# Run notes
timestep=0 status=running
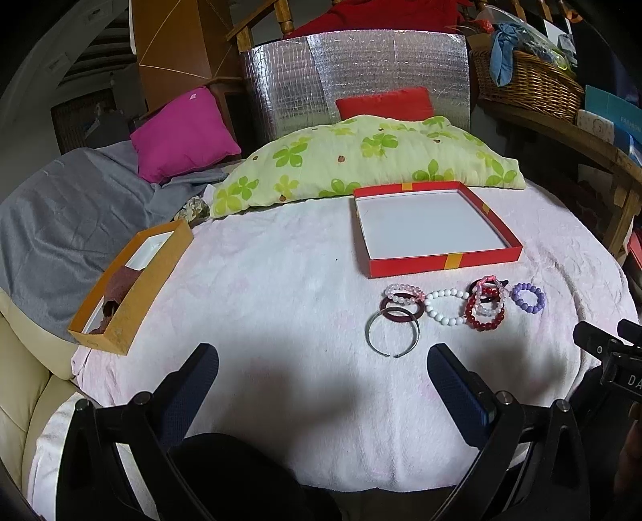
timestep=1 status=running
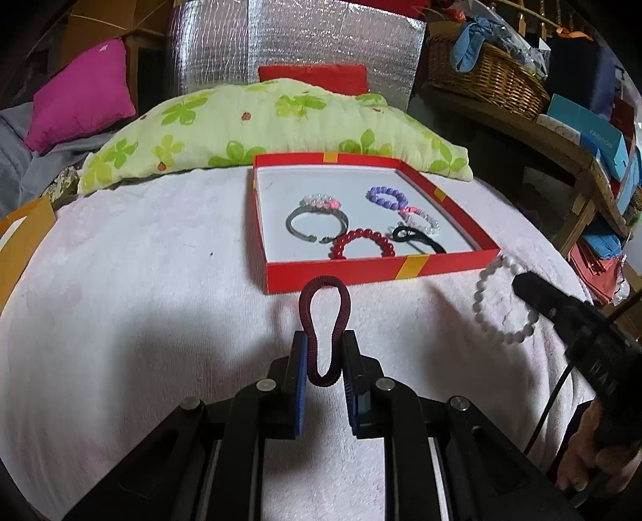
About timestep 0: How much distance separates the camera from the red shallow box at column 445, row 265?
about 32.7 cm
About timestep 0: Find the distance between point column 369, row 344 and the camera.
about 27.5 cm
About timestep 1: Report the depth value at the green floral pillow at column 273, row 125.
about 36.5 cm
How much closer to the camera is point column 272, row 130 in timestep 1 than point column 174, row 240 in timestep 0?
13.2 cm
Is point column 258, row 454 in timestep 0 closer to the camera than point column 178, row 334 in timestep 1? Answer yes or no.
no
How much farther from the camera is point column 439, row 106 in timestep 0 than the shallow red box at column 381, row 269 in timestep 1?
62.6 cm
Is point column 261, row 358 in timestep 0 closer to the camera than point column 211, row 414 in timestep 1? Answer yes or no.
no
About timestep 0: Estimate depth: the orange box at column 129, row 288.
about 37.0 cm
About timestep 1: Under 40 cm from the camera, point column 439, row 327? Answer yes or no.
yes
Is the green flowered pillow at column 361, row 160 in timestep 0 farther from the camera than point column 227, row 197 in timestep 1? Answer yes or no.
yes
